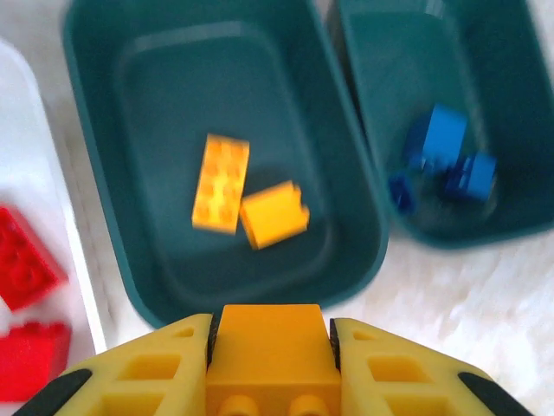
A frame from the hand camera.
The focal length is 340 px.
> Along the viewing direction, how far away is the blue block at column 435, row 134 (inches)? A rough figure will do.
The blue block at column 435, row 134 sits about 11 inches away.
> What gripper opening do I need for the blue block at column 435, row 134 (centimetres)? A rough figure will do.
Somewhere near 4 centimetres.
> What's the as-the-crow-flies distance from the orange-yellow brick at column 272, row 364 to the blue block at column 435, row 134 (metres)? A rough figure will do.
Roughly 0.26 metres.
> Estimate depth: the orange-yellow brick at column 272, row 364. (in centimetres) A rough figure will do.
The camera is 7 centimetres from the orange-yellow brick at column 272, row 364.
